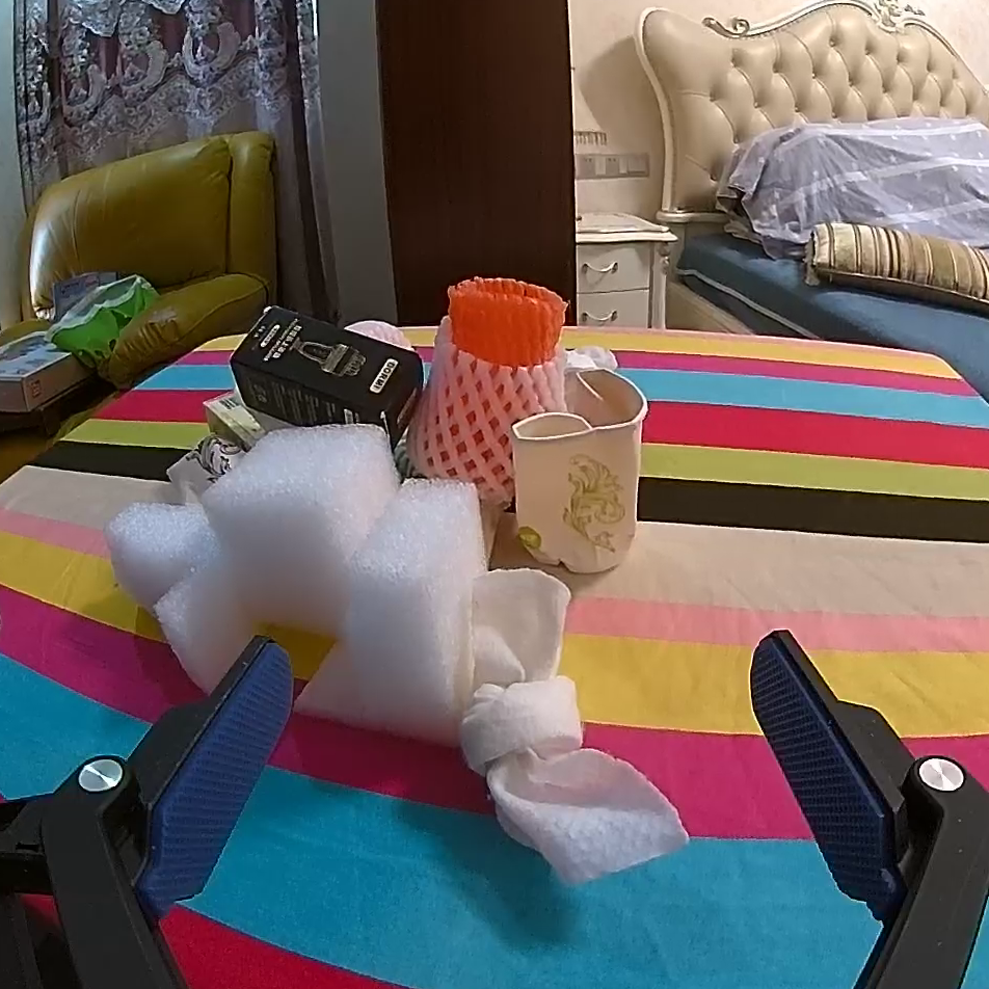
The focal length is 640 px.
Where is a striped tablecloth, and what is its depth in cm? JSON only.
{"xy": [881, 620], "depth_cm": 24.5}
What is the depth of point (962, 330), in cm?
104.8
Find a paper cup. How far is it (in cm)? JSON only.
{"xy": [580, 485], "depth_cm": 26.0}
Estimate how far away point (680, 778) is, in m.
0.19
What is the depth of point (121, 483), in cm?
38.7
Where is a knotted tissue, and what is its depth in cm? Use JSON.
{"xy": [549, 755], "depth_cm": 17.6}
